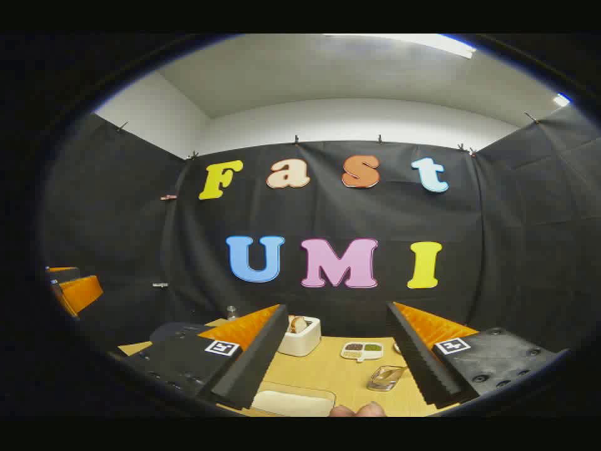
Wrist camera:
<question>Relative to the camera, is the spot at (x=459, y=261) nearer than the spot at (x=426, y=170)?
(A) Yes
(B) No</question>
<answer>(A) Yes</answer>
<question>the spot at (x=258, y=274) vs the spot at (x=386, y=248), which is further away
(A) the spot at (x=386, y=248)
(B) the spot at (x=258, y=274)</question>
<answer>(B) the spot at (x=258, y=274)</answer>
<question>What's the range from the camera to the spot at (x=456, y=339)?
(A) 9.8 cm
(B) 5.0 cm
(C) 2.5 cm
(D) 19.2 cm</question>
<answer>(B) 5.0 cm</answer>
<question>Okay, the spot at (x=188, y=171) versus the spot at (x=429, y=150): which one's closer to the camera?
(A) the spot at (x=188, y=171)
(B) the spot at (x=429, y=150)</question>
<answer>(B) the spot at (x=429, y=150)</answer>
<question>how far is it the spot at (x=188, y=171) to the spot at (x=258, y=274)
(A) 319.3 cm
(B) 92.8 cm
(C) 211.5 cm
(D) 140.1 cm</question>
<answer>(B) 92.8 cm</answer>
